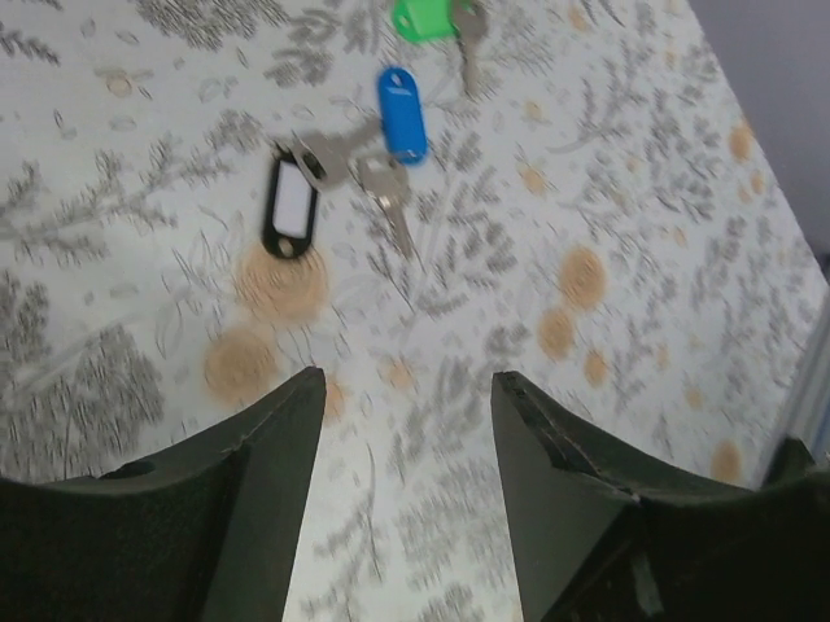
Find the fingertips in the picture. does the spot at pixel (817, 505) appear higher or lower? The spot at pixel (817, 505) is lower in the picture.
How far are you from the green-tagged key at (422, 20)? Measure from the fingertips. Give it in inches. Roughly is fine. Distance is 8 inches.
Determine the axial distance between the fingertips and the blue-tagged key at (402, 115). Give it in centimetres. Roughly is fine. Still 15 centimetres.
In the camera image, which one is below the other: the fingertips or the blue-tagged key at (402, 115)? In the camera image, the fingertips are below the blue-tagged key at (402, 115).
